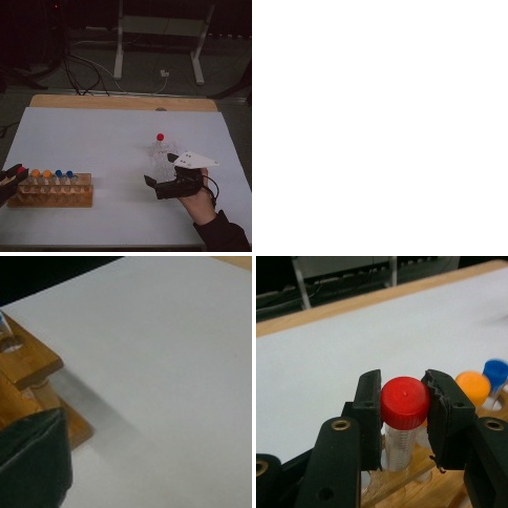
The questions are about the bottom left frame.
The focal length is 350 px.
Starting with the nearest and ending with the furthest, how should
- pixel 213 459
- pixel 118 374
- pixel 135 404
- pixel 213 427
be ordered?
1. pixel 213 459
2. pixel 213 427
3. pixel 135 404
4. pixel 118 374

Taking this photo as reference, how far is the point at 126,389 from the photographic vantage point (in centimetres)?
34.9

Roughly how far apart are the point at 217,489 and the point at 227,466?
2.2 centimetres

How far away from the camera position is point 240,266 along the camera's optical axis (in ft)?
1.789

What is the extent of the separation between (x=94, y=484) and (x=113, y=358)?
15.9 centimetres

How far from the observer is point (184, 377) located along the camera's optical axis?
0.345 m

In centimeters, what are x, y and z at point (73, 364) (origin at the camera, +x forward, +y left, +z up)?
(39.7, 5.4, 1.8)

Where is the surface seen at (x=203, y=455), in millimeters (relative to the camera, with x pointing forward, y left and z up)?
(270, -62, -59)

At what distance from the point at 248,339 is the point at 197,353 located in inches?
2.41

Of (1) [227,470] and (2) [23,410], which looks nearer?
(1) [227,470]

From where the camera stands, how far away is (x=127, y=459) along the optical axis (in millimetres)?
284

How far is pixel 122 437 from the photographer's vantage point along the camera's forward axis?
303 millimetres

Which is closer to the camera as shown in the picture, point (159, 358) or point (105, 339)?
point (159, 358)

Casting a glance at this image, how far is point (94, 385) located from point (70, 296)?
20.5 cm

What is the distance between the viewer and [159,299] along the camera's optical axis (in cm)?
47.2

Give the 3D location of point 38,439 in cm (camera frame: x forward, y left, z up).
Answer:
(7.5, 1.7, -1.2)

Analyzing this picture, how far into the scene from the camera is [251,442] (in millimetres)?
269

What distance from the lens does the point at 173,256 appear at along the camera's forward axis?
0.570 metres

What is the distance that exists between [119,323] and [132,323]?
0.053 ft

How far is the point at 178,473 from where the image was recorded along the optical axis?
262 millimetres

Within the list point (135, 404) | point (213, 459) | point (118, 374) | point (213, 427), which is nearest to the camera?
point (213, 459)

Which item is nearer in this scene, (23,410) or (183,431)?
(183,431)

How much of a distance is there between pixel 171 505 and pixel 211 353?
18.1 centimetres
